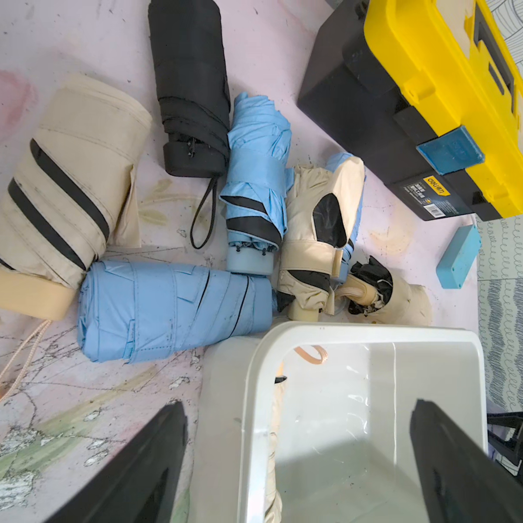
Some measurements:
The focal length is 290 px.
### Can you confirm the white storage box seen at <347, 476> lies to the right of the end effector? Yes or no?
Yes

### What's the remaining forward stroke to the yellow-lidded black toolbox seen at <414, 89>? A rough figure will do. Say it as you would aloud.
Twenty-nine centimetres

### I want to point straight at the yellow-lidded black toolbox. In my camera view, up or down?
Up

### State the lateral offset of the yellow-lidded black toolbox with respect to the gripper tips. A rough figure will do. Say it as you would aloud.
Right by twelve centimetres

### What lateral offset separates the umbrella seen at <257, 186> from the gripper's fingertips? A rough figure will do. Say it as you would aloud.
Left by four centimetres

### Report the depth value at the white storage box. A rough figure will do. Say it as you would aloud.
Thirty-seven centimetres

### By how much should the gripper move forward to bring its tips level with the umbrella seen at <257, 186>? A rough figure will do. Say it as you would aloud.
Twenty-two centimetres

